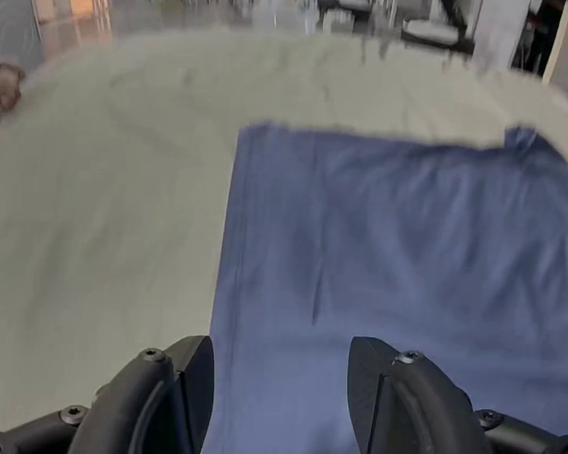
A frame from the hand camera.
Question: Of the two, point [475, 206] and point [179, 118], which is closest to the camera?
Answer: Point [475, 206]

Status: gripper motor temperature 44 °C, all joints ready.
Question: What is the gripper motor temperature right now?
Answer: The gripper motor temperature is 44 °C.

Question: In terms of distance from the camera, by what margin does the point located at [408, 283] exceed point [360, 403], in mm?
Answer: 166 millimetres

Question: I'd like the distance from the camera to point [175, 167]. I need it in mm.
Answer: 354 millimetres

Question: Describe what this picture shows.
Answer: Two dark gripper fingers point toward a blue cloth spread over a pale, cream-coloured surface, with a blurry room in the background.

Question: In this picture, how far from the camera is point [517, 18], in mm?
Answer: 1764 millimetres

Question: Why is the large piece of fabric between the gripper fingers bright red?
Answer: It isn't red; the fabric between the fingers is blue.

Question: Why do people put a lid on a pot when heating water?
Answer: A lid keeps heat in, so the water boils sooner.

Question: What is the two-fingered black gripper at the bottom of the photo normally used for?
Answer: It is used to grasp and hold objects.

